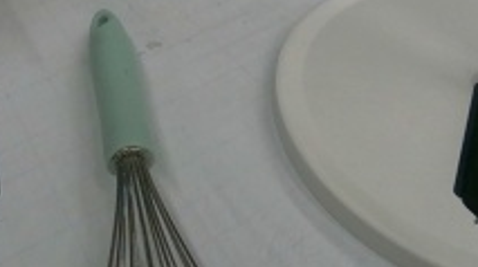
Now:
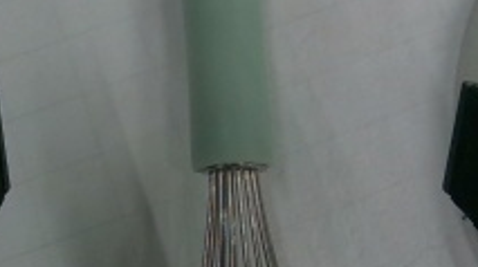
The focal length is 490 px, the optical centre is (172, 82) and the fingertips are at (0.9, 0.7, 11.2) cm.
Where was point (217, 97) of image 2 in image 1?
[115, 123]
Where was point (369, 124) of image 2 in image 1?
[224, 143]
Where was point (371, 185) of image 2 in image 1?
[232, 174]
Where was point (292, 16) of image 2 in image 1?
[168, 100]
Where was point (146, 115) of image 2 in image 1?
[82, 166]
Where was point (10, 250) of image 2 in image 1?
out of view
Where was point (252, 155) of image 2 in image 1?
[137, 143]
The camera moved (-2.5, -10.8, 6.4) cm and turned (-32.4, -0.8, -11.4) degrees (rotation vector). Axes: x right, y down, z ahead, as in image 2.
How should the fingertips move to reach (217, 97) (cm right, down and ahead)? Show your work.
Same point in image 1: (115, 123)
Lens distortion: small
With the camera's turn undone = (115, 123) rotated by (32.4, 0.8, 11.4) degrees = (138, -186)
Parallax in y = -186 − 97 = -283 px
Pixels from centre = -186 − 82 = -268 px
Depth = (focal length × move down − pixels from centre × move ahead) / parallax = (490 × (-10.8) − (-268) × 6.4) / (-283) = (-5292 − (-1715.2)) / (-283) = -3576.8 / (-283) = 12.6 cm
Right of the camera = (x − centre x) × depth / focal length = (217 − 172) × 12.6 / 490 = 1.2 cm
Down from the camera = (y − centre y) × depth / focal length = (97 − 82) × 12.6 / 490 = 0.4 cm
From the fingertips = (right, down, depth) − fingertips = (1.2, 0.4, 12.6) − (0.9, 0.7, 11.2) = (0.3, -0.3, 1.4) cm
Between the fingers? maybe
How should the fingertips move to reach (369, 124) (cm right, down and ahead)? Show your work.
Same point in image 1: (224, 143)
Lens distortion: small
With the camera's turn undone = (224, 143) rotated by (32.4, 0.8, 11.4) degrees = (252, -136)
Parallax in y = -136 − 124 = -260 px
Pixels from centre = -136 − 82 = -218 px
Depth = (focal length × move down − pixels from centre × move ahead) / parallax = (490 × (-10.8) − (-218) × 6.4) / (-260) = (-5292 − (-1395.2)) / (-260) = -3896.8 / (-260) = 15.0 cm
Right of the camera = (x − centre x) × depth / focal length = (369 − 172) × 15.0 / 490 = 6.0 cm
Down from the camera = (y − centre y) × depth / focal length = (124 − 82) × 15.0 / 490 = 1.3 cm
From the fingertips = (right, down, depth) − fingertips = (6.0, 1.3, 15.0) − (0.9, 0.7, 11.2) = (5.1, 0.6, 3.8) cm
Between the fingers? no
